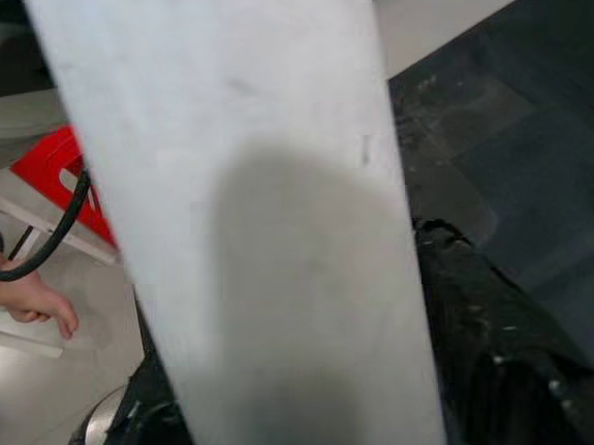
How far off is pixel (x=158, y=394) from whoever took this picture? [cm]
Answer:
6.4 cm
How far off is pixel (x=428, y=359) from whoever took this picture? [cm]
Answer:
6.5 cm
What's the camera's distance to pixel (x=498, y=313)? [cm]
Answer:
6.3 cm
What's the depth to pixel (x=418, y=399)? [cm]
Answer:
6.4 cm
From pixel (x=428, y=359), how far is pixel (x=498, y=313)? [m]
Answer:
0.013 m
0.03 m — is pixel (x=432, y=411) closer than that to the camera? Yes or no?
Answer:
no
